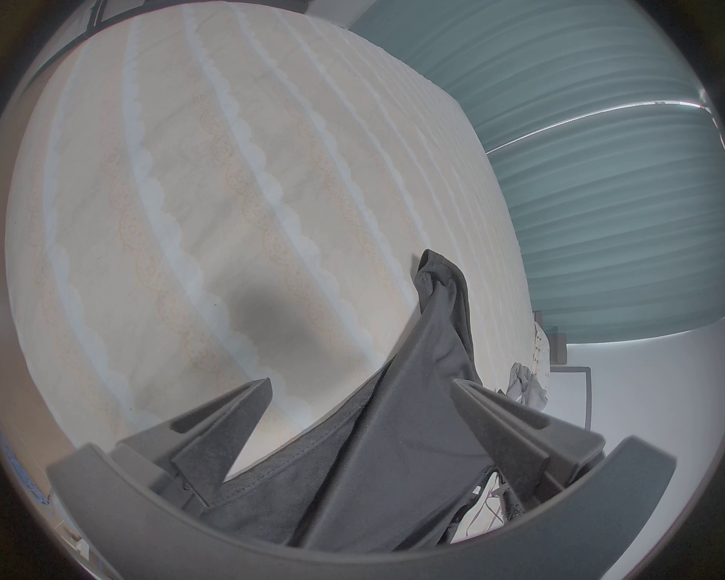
depth order the point at (388, 183) vs the point at (446, 214) - farther = The point at (446, 214).
line length the point at (475, 388) to the point at (388, 183) = 218 mm.
the point at (412, 283) vs the point at (475, 388) farther = The point at (412, 283).
distance from camera to the point at (508, 340) = 497 mm.
proximity winner the point at (528, 202) vs the point at (439, 264) = The point at (439, 264).
distance the point at (446, 214) to the point at (528, 202) = 1310 mm.
